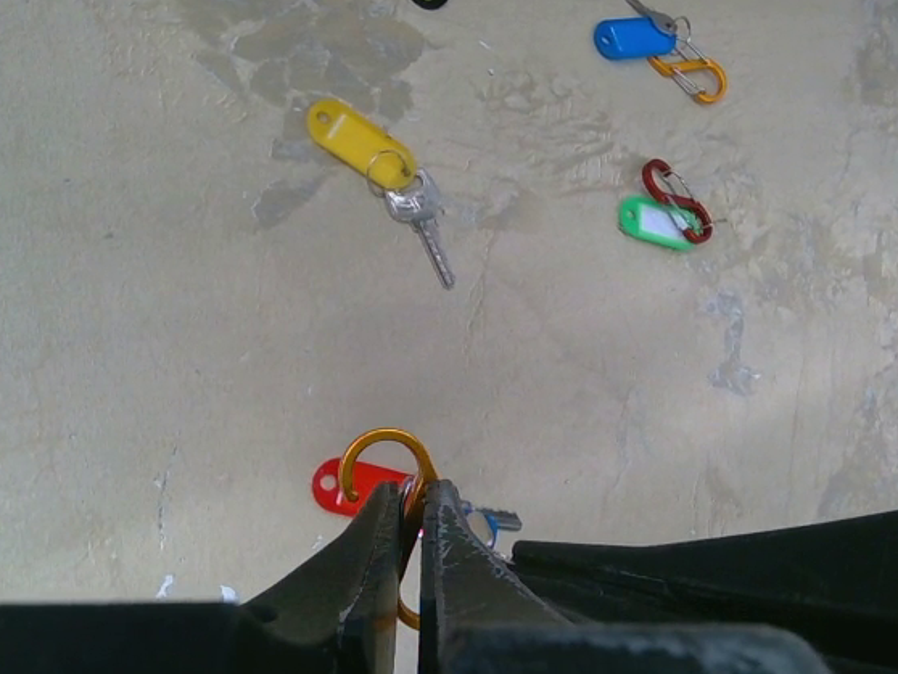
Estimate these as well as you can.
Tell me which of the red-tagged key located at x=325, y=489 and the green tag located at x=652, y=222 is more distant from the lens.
the green tag
